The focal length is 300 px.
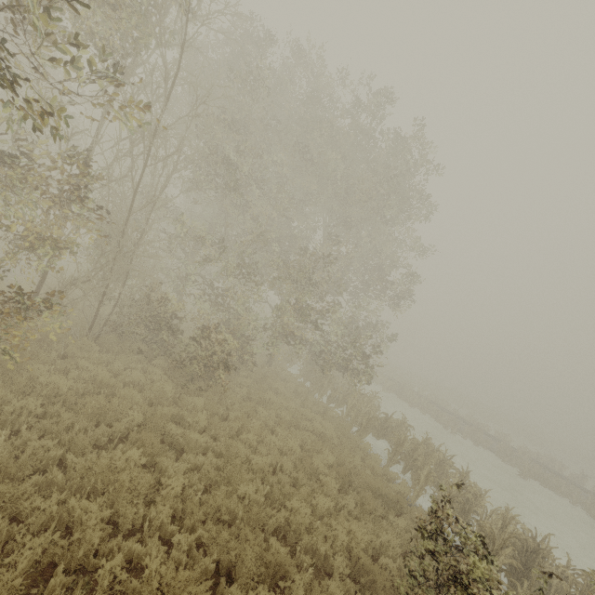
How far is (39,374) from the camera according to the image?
7.58 metres

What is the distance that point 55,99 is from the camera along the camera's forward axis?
3295mm

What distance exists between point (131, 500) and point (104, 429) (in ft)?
6.22

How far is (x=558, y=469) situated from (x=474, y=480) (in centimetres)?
1784

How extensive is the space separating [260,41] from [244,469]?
1742cm

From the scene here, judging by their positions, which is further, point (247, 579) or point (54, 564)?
point (247, 579)

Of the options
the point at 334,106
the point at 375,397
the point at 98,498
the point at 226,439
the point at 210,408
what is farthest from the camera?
the point at 375,397

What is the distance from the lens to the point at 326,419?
1373cm

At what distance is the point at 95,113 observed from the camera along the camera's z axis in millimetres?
28219

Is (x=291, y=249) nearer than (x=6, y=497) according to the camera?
No

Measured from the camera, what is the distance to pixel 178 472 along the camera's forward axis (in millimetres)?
6301

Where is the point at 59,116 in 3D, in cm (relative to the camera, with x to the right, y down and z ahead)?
(-268, -204, 336)

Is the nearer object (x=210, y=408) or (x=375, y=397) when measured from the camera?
(x=210, y=408)

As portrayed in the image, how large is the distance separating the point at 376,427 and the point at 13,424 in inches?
564

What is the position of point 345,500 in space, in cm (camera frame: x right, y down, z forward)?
(138, 584, 855)

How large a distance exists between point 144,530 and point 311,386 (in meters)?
14.0

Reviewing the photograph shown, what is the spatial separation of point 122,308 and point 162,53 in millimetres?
7803

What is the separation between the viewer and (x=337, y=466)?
10.5m

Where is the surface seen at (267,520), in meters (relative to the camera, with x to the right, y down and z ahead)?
(-0.67, 4.96, 6.62)

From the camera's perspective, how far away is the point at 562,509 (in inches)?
834

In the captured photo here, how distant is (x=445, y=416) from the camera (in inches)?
1120

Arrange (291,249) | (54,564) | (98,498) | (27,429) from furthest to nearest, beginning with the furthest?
1. (291,249)
2. (27,429)
3. (98,498)
4. (54,564)

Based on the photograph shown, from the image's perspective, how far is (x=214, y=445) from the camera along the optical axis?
816 centimetres
